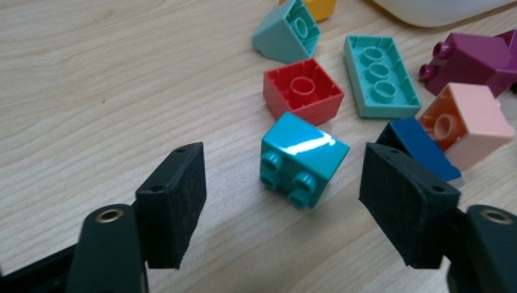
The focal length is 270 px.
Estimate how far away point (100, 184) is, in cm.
12.9
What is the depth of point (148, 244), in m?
0.07
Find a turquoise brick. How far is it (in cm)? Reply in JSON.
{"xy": [285, 34], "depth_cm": 16.4}
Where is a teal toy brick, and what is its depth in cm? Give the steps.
Location: (303, 154)
Endpoints: (263, 140), (328, 180)
Apparent size = sqrt((328 - 263)**2 + (180 - 140)**2) = 76 px
True size ~ 3.0 cm
Depth = focal length * true size / apparent size = 270 * 3.0 / 76 = 10.7 cm
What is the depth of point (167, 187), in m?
0.07
